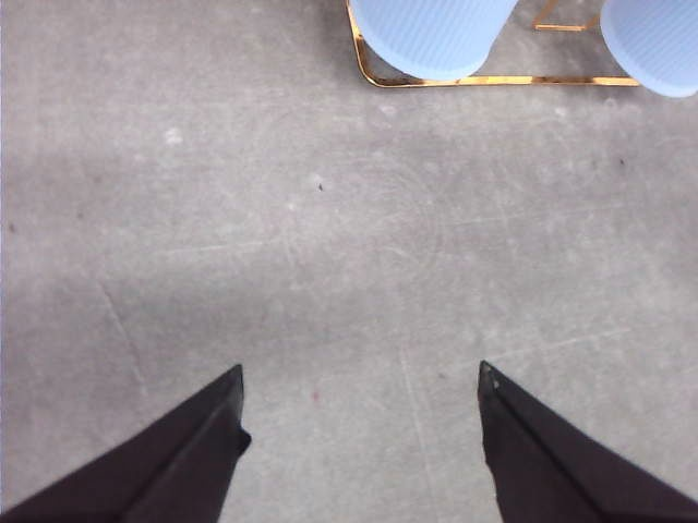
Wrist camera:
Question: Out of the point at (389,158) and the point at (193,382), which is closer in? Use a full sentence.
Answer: Between the point at (389,158) and the point at (193,382), the one more in the foreground is the point at (193,382).

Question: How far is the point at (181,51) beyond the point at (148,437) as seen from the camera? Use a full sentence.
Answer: Behind the point at (148,437), at a greater camera distance, sits the point at (181,51), by 0.187 metres.

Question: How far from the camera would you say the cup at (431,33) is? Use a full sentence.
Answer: The distance from the camera to the cup at (431,33) is 0.242 metres.

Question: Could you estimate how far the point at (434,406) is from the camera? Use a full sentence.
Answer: The point at (434,406) appears at a camera distance of 0.261 metres.

